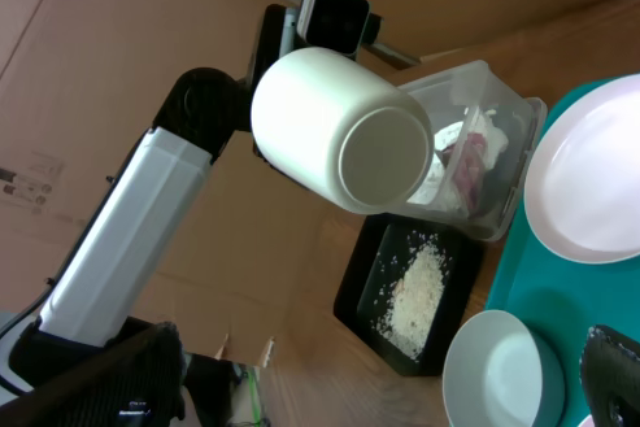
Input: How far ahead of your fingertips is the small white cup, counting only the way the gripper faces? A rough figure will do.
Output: 95 mm.
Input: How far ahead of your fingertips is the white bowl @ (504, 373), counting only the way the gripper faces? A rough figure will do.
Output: 228 mm.
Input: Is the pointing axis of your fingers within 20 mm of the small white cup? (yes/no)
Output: No.
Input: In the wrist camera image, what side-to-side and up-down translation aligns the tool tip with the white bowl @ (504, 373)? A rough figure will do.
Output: Right 119 mm, then down 261 mm.
